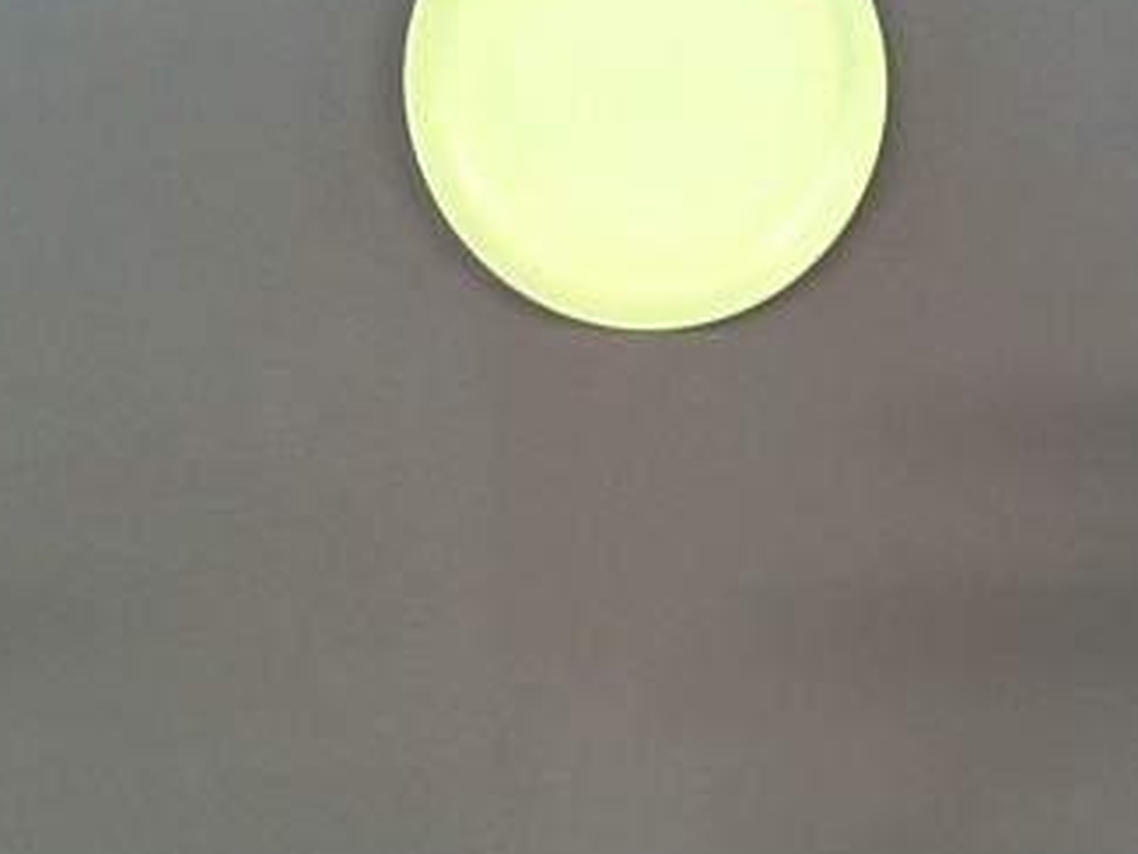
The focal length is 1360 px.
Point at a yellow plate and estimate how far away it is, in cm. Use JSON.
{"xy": [642, 54], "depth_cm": 52.6}
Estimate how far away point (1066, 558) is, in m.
0.604
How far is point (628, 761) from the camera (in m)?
0.619
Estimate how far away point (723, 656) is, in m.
0.607
